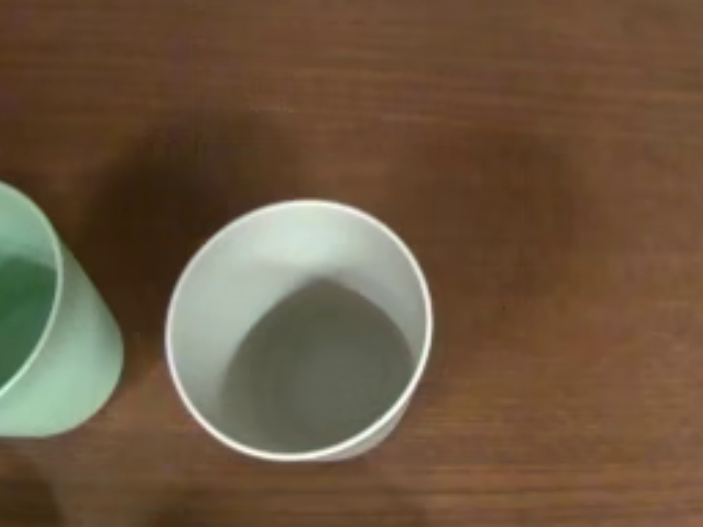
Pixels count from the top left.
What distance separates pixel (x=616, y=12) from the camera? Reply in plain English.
It's about 386 millimeters away.

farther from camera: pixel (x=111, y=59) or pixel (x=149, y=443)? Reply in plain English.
I think pixel (x=111, y=59).

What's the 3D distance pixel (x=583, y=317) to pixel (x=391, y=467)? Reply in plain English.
94 millimeters or so.

